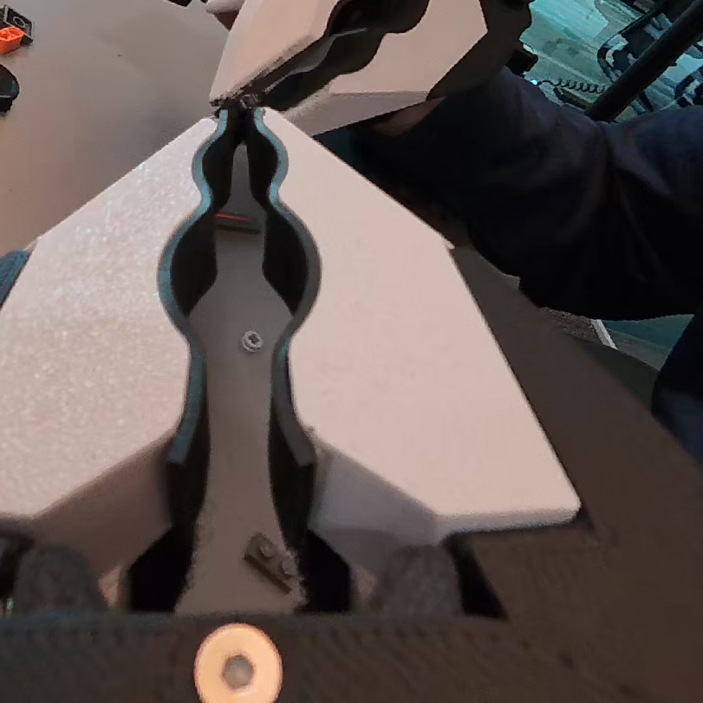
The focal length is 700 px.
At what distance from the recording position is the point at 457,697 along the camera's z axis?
56mm

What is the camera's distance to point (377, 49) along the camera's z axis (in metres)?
0.164

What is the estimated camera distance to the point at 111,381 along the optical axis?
0.248 ft

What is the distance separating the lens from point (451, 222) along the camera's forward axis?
1.273ft

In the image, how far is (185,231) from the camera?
0.311 ft

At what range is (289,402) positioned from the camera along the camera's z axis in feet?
0.253

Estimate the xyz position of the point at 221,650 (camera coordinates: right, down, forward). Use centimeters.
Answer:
(-1.0, 2.1, 5.7)

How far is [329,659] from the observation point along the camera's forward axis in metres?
0.057

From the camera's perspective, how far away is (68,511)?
66mm

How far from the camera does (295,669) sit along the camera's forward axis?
0.056 meters
